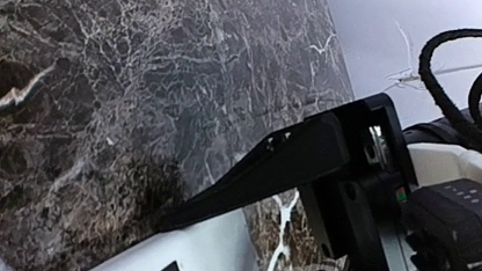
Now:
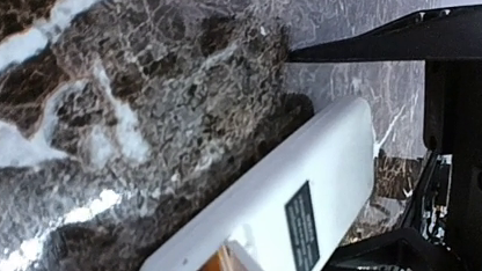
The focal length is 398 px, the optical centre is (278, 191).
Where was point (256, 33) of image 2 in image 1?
[103, 144]
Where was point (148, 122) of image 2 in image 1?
[8, 249]
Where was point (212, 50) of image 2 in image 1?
[58, 173]
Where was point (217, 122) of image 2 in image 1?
[77, 235]
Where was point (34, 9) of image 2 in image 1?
out of view
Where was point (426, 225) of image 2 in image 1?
hidden
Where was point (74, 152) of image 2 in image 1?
out of view
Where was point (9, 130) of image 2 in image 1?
out of view
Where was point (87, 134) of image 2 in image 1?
out of view
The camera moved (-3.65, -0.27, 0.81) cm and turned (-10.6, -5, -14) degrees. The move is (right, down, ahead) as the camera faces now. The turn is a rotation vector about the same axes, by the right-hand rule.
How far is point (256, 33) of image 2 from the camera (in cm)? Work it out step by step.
Same point in image 1: (103, 144)
Lens distortion: too large to triangulate
Depth by eye: about 12.8 cm
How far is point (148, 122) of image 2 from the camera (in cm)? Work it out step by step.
Same point in image 1: (8, 249)
Lens distortion: too large to triangulate
Depth by eye: about 9.3 cm
